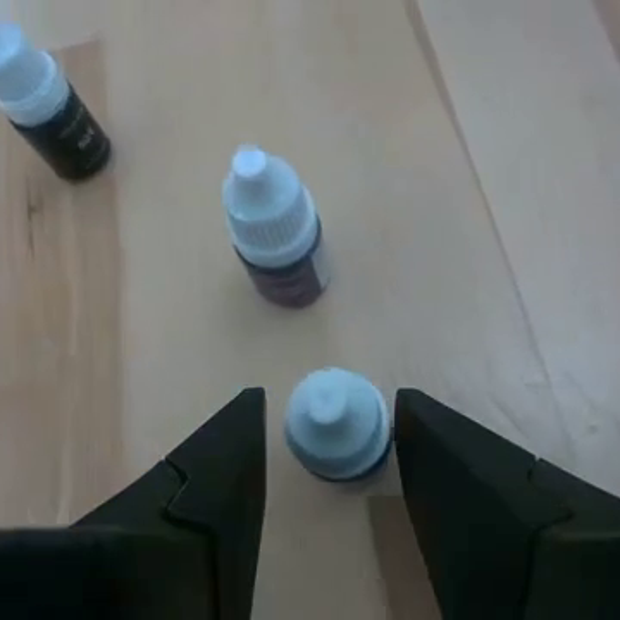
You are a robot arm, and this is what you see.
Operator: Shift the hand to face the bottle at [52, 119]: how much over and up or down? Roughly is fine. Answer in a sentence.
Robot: Correction is 7cm left and 5cm up.
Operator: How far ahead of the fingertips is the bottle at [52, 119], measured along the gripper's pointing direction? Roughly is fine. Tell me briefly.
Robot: 5cm in the pointing direction.
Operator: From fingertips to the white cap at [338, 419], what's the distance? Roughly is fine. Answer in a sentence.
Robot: The white cap at [338, 419] is 2cm away.
